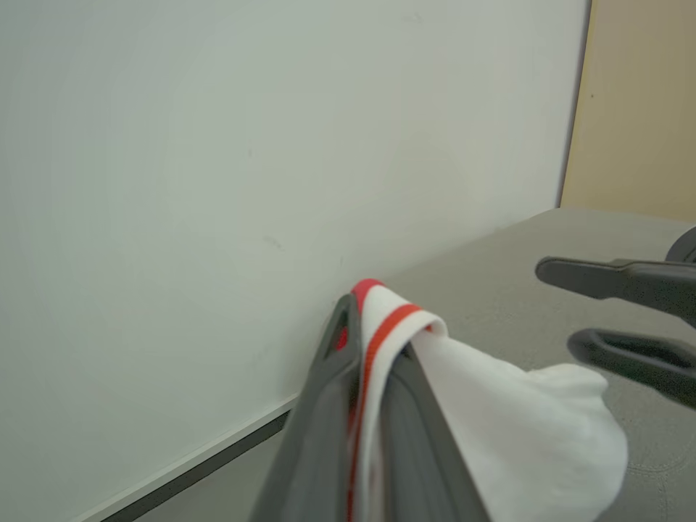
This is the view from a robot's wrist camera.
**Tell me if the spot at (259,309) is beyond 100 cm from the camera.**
no

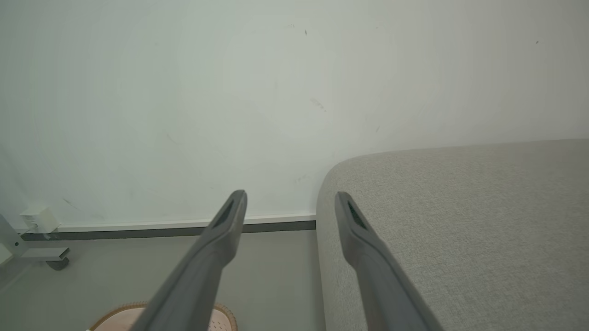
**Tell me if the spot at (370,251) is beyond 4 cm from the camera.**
yes

